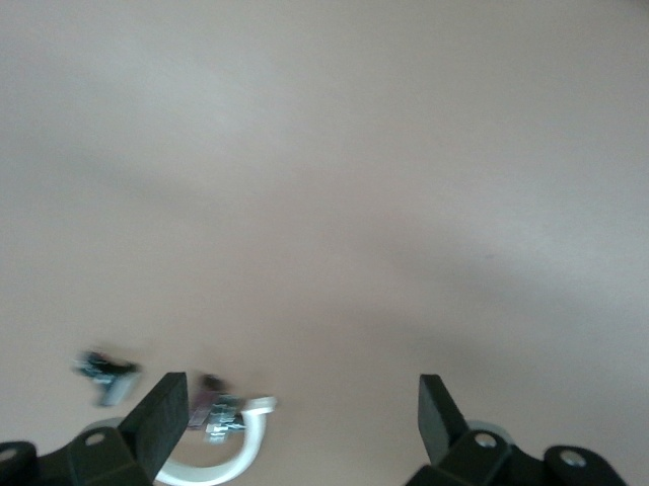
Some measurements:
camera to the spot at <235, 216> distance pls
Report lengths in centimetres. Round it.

44

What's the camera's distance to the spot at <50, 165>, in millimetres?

432

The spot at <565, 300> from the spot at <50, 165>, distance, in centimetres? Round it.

60

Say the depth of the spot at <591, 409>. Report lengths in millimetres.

477

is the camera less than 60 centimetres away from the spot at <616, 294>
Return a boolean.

True

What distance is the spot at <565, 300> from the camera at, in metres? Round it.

0.45

